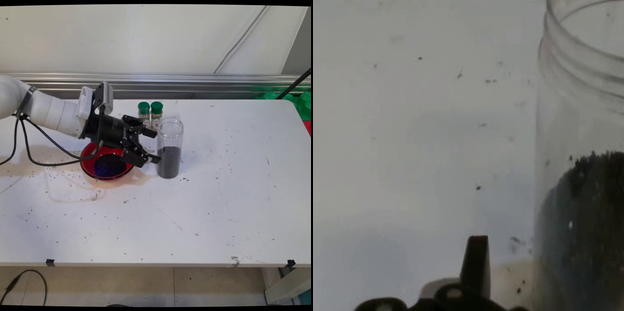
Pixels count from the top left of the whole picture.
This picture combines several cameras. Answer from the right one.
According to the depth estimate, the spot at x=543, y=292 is twenty-five centimetres from the camera.
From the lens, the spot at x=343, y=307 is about thirty centimetres away.
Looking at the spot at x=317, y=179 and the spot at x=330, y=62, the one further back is the spot at x=330, y=62.
